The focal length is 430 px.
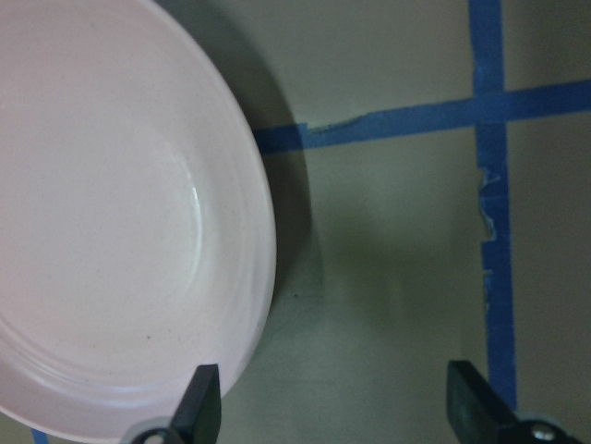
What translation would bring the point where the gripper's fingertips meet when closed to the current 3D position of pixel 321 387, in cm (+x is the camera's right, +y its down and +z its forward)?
(-0.2, 1.4, 2.8)

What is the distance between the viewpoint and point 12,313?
0.702 ft

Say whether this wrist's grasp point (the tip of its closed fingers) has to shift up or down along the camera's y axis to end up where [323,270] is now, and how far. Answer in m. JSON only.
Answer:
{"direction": "up", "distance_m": 0.038}

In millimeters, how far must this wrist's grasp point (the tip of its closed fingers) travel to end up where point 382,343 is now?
29

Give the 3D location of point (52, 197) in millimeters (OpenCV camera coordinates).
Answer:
(-112, -12, 195)

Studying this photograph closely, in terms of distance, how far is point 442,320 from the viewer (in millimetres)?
168

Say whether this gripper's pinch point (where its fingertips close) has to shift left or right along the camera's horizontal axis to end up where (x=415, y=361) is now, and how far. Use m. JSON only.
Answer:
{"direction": "right", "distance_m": 0.035}

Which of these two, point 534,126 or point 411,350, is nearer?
point 534,126

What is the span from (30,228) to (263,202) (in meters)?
0.121

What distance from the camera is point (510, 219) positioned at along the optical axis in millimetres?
153

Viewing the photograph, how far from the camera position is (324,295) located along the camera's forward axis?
0.177m

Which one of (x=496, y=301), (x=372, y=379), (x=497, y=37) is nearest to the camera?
(x=497, y=37)

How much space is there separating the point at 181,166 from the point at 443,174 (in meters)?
0.103

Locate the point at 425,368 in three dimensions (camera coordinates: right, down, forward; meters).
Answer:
(0.052, 0.059, 0.174)

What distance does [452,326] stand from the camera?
0.549 feet

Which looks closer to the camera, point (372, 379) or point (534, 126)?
point (534, 126)

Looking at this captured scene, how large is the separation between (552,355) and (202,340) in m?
0.141

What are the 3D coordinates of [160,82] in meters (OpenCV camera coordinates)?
(-0.054, -0.055, 0.167)

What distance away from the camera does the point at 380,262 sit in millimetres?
168

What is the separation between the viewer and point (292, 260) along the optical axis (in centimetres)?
17.7

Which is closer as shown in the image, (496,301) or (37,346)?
(496,301)

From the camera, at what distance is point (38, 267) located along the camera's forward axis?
0.206 meters

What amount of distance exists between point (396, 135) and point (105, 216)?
129 millimetres

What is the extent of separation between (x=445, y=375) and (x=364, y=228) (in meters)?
0.068

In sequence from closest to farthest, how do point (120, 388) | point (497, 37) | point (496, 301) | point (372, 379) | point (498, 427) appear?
point (498, 427)
point (497, 37)
point (496, 301)
point (372, 379)
point (120, 388)

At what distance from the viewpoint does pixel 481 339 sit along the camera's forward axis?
0.166 metres

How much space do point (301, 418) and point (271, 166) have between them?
114mm
